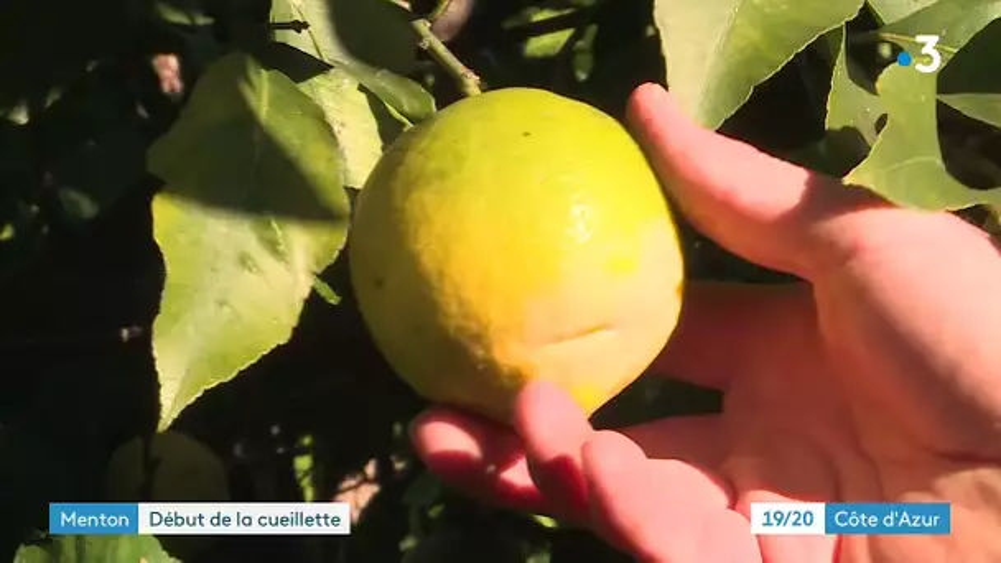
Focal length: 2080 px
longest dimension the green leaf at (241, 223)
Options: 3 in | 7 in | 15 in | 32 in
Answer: 3 in
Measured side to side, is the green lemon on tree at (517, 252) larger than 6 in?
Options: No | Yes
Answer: No
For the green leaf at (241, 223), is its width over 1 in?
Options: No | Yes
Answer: Yes
